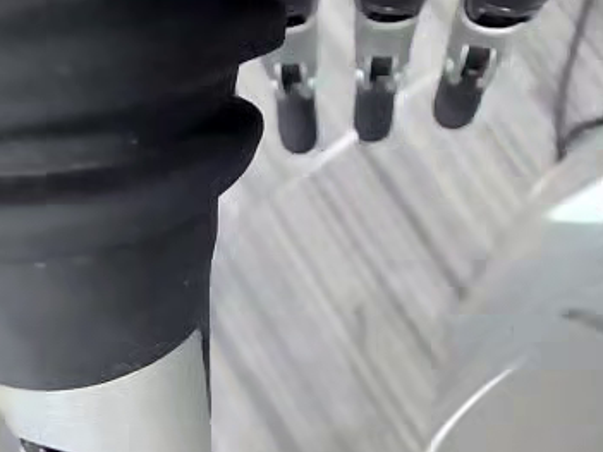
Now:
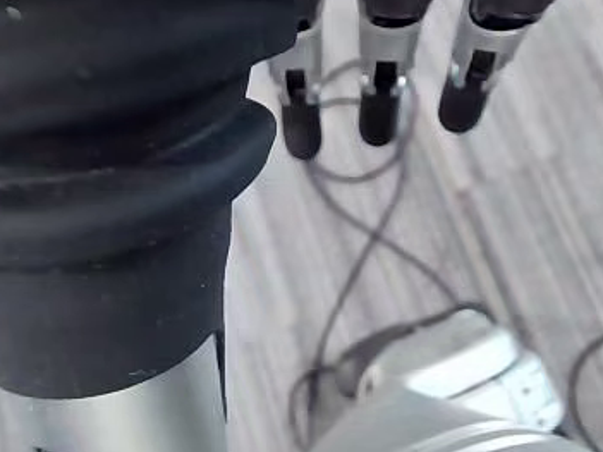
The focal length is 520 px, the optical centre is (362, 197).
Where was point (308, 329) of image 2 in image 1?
[559, 83]
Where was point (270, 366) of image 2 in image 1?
[519, 143]
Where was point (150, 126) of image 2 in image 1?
on the gripper
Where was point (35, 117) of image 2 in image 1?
on the gripper
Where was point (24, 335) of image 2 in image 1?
on the gripper
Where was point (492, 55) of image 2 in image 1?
on the gripper
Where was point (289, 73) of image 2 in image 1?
on the gripper
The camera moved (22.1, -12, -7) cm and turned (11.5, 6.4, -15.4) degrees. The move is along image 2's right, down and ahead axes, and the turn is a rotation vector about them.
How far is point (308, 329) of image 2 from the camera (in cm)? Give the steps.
Match in image 1: (559, 83)
Lens distortion: small
Without the rotation = (559, 83) rotated by (-11.5, -6.4, 15.4) degrees = (502, 236)
Disparity in x = 502 - 308 = 194 px
Pixels from centre = 502 - 362 = 140 px
Depth = (focal length * move right - pixels from centre * move ahead) / disparity = (520 * 22.1 - 140 * (-7)) / 194 = (11492 - (-980)) / 194 = 12472 / 194 = 64.3 cm
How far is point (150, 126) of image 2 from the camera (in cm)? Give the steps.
Match in image 1: it moves with the camera, so can't triangulate
Estimated depth: about 6.3 cm
